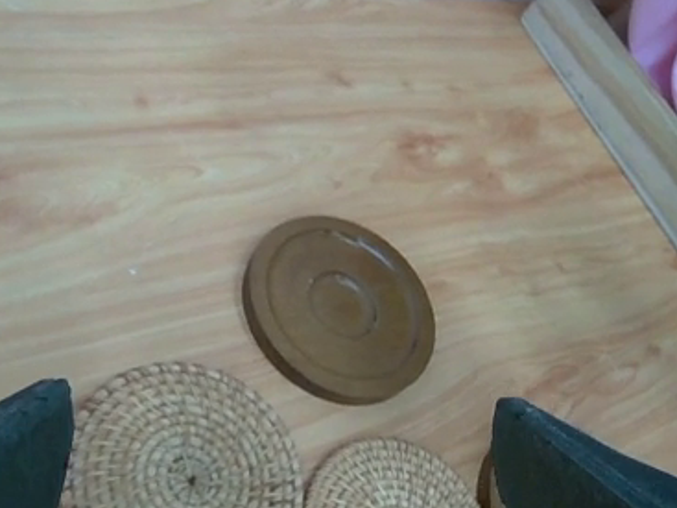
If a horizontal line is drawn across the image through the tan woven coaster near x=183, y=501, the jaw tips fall above it.
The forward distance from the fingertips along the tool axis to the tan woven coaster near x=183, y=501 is 5.3 centimetres.
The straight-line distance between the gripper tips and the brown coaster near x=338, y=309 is 23.6 centimetres.
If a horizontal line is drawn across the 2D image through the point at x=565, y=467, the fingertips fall above it.
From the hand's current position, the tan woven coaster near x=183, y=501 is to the left.
